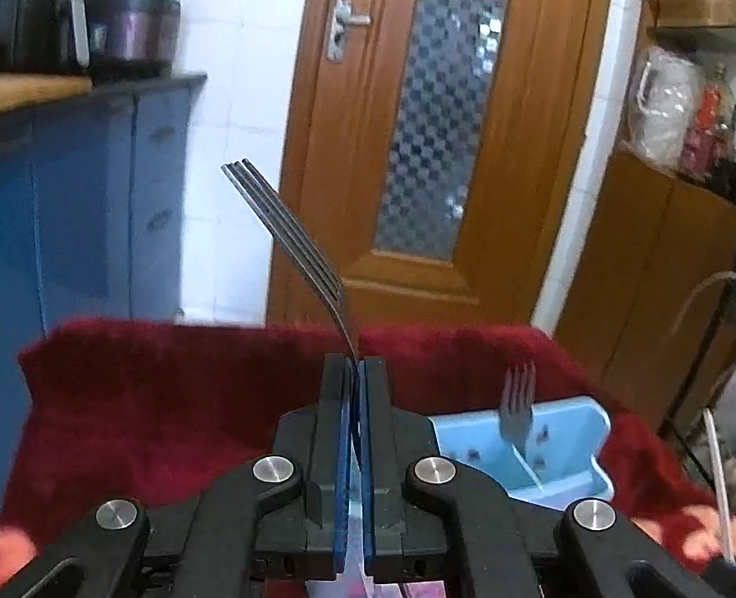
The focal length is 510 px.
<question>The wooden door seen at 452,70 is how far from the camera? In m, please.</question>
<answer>approx. 1.299 metres</answer>
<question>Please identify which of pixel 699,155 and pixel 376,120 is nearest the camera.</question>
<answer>pixel 699,155</answer>
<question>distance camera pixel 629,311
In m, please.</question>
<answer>approx. 1.100 metres</answer>
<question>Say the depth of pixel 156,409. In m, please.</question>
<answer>approx. 0.389 metres</answer>
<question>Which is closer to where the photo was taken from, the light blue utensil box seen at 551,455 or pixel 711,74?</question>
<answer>the light blue utensil box seen at 551,455</answer>
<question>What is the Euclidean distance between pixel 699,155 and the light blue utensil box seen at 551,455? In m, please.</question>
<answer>approx. 0.952 metres</answer>
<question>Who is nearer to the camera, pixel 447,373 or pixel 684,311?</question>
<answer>pixel 447,373</answer>
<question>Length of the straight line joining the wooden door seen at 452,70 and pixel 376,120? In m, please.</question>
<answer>approx. 0.262 metres</answer>
